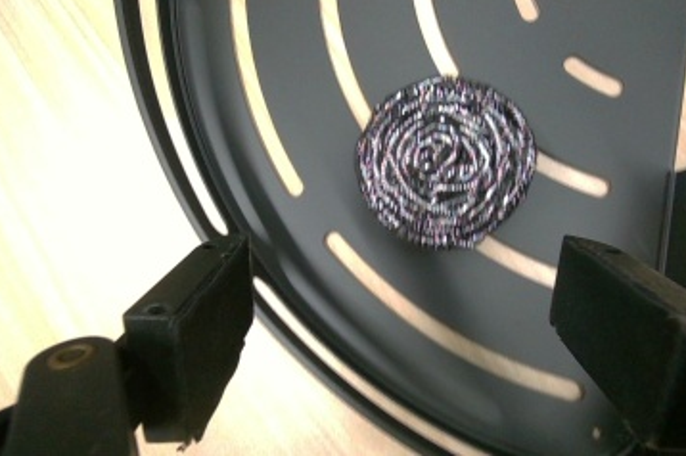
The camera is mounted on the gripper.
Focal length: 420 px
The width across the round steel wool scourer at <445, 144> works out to 56 mm.
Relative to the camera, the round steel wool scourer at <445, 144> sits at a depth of 135 mm.
